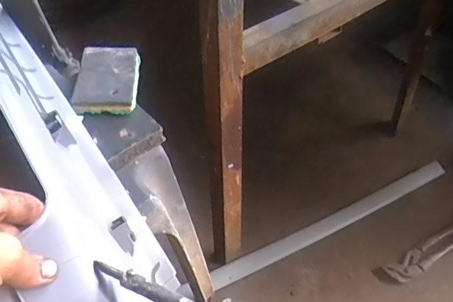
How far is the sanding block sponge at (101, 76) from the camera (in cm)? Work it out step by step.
Edges: (75, 80), (138, 80)
True size ≈ 7.4 cm
Apparent size = 138 − 75 = 63 px
Focal length ≈ 430 px
Distance from the camera = focal length × true size ÷ apparent size = 430 × 7.4 ÷ 63 = 50.5 cm
